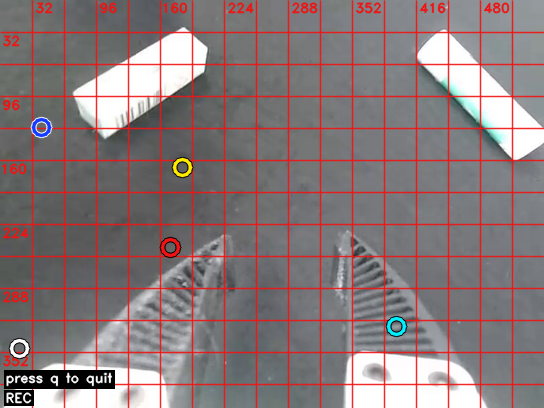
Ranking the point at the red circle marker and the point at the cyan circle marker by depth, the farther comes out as the point at the red circle marker.
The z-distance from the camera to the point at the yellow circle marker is 164 mm.
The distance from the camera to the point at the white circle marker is 125 mm.
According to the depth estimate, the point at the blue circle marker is 157 mm from the camera.
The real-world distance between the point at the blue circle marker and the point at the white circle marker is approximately 86 mm.
